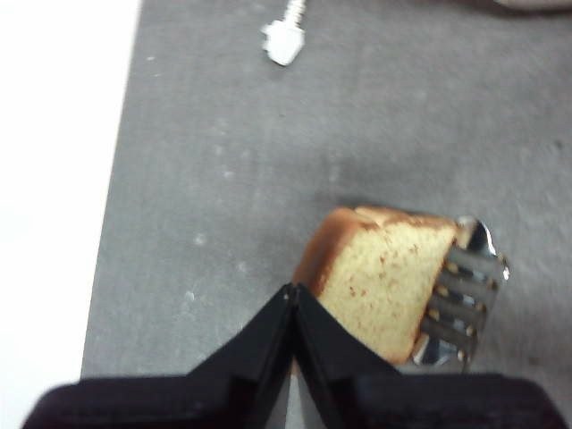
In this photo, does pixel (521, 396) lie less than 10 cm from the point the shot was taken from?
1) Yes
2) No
1)

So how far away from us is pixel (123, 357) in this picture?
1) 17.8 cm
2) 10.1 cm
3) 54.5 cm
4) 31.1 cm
3)

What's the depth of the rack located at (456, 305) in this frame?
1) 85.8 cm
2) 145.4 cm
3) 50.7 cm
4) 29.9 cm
4)

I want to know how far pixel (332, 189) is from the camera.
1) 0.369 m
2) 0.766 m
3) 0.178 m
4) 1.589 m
1)

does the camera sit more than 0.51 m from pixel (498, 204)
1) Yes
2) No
2)

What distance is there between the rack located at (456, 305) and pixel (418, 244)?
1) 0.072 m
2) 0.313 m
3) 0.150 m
1)

